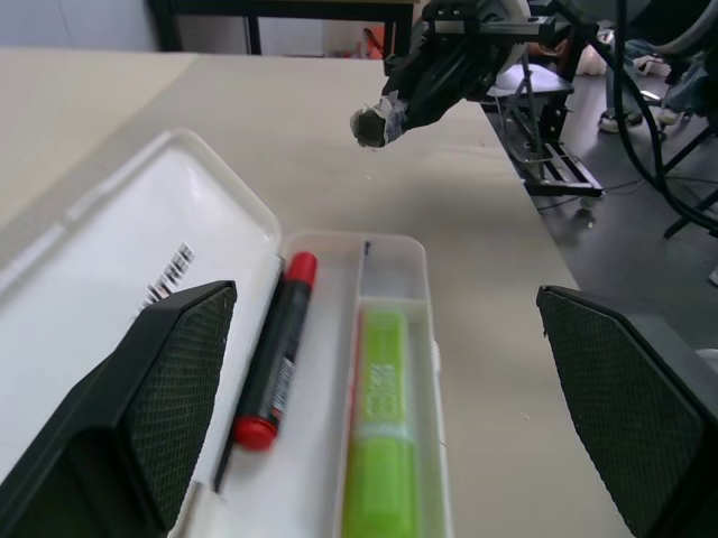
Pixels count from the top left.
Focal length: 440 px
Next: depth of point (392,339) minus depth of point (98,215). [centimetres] approximately 4.3 cm
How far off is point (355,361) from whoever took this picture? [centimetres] approximately 21.4 cm
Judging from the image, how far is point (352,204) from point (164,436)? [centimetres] approximately 29.0 cm
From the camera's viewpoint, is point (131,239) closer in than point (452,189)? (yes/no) yes
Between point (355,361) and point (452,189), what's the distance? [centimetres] approximately 20.7 cm
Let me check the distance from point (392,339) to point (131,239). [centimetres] approximately 12.6 cm
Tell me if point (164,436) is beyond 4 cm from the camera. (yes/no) yes
